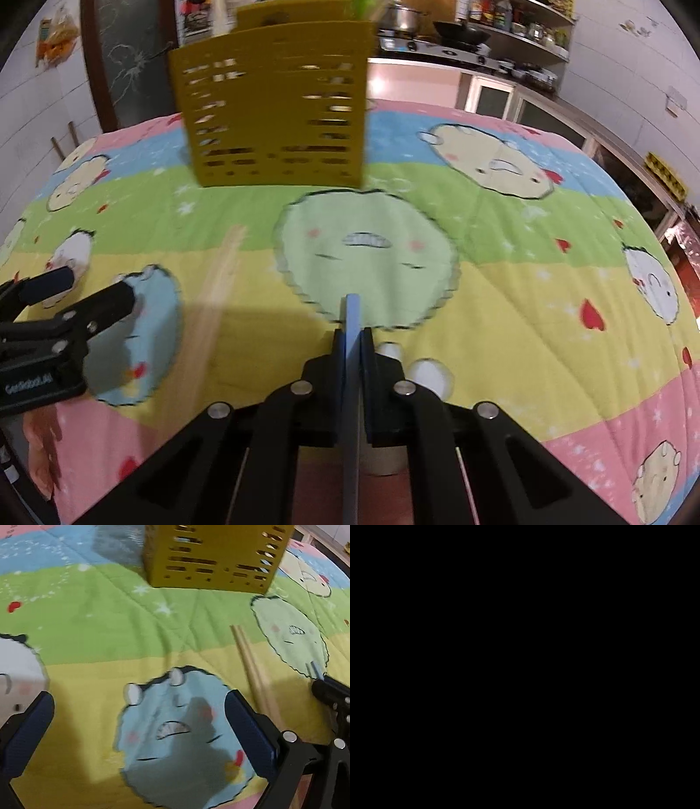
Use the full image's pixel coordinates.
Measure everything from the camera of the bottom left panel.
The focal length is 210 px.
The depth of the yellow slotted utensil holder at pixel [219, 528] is 15.3 centimetres.
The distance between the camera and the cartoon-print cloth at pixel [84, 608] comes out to 15.6 centimetres.
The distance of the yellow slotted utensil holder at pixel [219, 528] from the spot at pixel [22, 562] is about 21.5 centimetres.
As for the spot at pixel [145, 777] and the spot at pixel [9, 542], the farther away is the spot at pixel [9, 542].
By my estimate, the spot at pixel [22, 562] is 16.7 centimetres from the camera.
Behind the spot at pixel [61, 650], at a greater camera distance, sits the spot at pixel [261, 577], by 7.9 centimetres.
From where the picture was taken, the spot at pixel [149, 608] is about 17.3 centimetres away.
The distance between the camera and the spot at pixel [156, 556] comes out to 16.6 centimetres.
